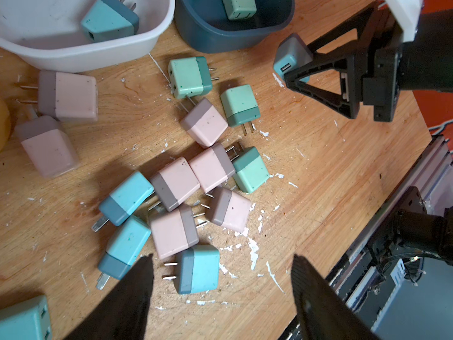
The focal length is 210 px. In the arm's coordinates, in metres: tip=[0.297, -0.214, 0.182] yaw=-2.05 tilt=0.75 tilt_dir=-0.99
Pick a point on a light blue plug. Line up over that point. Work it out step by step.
Light blue plug: at (110, 22)
Spot straight below the gripper: (166, 220)
Gap right in the picture ≈ -0.066 m
Gap up in the picture ≈ 0.191 m
Picture right, in the arm's axes = (cos(yaw), sin(yaw)) = (cos(-2.05), sin(-2.05)) = (-0.461, -0.887)
Picture up, in the arm's axes = (-sin(yaw), cos(yaw)) = (0.887, -0.461)
Move = gap right × picture right + gap up × picture up = -0.066 × (-0.461, -0.887) + 0.191 × (0.887, -0.461) = (0.200, -0.030) m
Target = tip + move = (0.297, -0.214) + (0.200, -0.030) = (0.497, -0.244) m
Distance to move = √(0.200² + (-0.030)²) = 0.202 m
Lined up before the move (within 0.02 m)? 0.202 ≥ 0.02, so no
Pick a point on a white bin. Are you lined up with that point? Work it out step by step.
White bin: at (25, 6)
Spot straight below the gripper: (166, 220)
Gap right in the picture ≈ -0.146 m
Gap up in the picture ≈ 0.200 m
Picture right, in the arm's axes = (cos(yaw), sin(yaw)) = (cos(-2.05), sin(-2.05)) = (-0.461, -0.887)
Picture up, in the arm's axes = (-sin(yaw), cos(yaw)) = (0.887, -0.461)
Move = gap right × picture right + gap up × picture up = -0.146 × (-0.461, -0.887) + 0.200 × (0.887, -0.461) = (0.245, 0.037) m
Target = tip + move = (0.297, -0.214) + (0.245, 0.037) = (0.542, -0.177) m
Distance to move = √(0.245² + 0.037²) = 0.248 m
Lined up (within 0.02 m)? 0.248 ≥ 0.02, so no
